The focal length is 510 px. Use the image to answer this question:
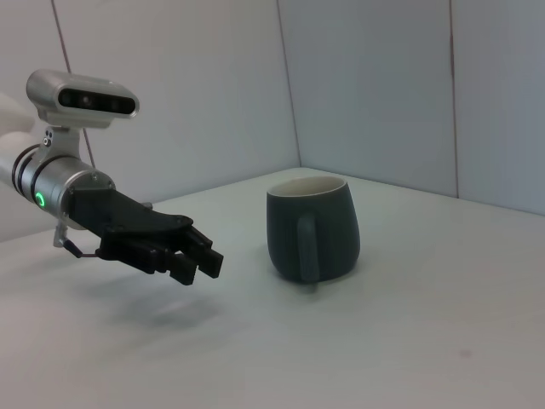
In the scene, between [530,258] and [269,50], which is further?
[269,50]

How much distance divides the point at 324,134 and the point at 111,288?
502 mm

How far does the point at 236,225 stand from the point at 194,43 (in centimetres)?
36.5

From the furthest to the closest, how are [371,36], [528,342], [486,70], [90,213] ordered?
1. [371,36]
2. [486,70]
3. [90,213]
4. [528,342]

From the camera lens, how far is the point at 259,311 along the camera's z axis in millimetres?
458

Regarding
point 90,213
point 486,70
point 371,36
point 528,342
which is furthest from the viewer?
point 371,36

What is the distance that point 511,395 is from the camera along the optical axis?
0.313 m

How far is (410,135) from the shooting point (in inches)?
28.99

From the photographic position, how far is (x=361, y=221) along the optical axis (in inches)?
25.81

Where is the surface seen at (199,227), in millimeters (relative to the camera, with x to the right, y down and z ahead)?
(-111, 30, 728)

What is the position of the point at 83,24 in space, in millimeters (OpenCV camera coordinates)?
(-300, -280, 803)

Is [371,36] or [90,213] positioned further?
[371,36]

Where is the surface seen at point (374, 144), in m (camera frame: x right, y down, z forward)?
(0.151, -0.096, 0.811)

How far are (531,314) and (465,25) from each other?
361mm

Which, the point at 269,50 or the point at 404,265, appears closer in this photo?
the point at 404,265

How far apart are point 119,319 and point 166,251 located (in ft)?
0.332

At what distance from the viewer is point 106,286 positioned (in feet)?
1.834

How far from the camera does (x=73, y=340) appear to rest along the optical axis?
1.488 ft

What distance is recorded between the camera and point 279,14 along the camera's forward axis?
952 millimetres

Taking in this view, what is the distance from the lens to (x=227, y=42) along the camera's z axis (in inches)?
36.12

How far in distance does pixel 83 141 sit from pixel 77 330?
443 mm

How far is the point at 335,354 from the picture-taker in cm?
37.9

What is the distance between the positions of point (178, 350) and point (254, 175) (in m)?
0.606
